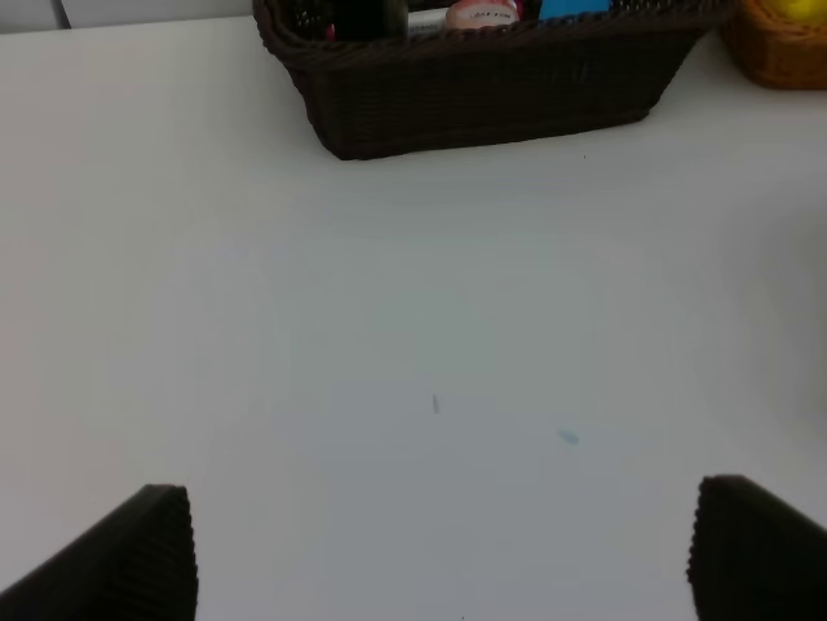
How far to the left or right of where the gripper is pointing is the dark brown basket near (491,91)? 4.3 centimeters to the right
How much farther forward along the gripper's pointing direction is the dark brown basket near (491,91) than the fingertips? around 39.8 centimeters
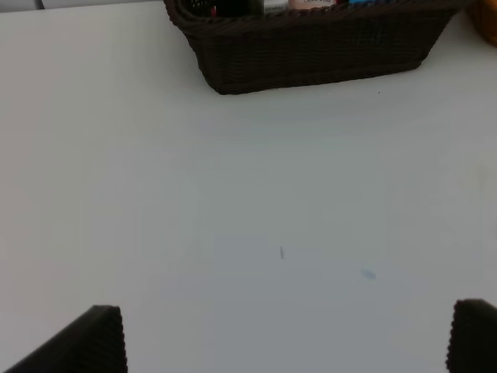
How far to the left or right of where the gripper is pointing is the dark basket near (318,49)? 4.3 centimeters to the right
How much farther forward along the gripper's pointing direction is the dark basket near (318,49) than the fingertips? around 39.8 centimeters
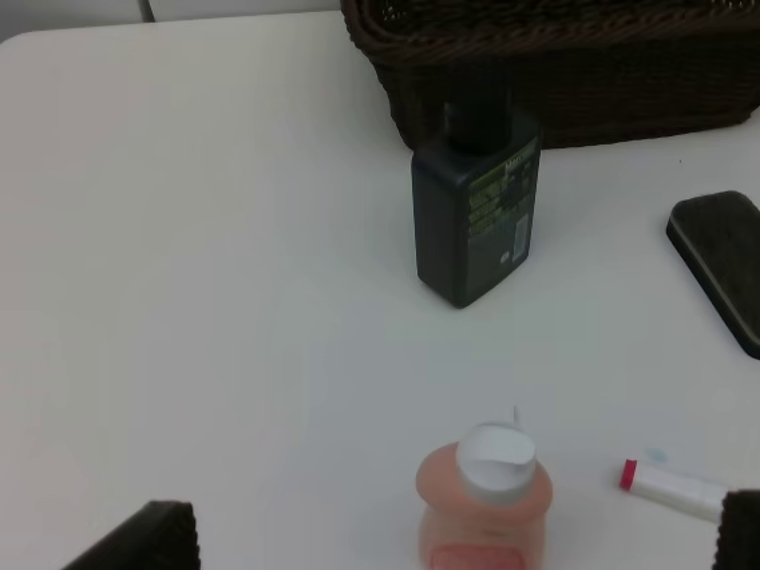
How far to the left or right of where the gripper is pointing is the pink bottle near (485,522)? 1.6 centimeters to the right
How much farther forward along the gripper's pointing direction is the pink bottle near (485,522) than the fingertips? around 14.7 centimeters
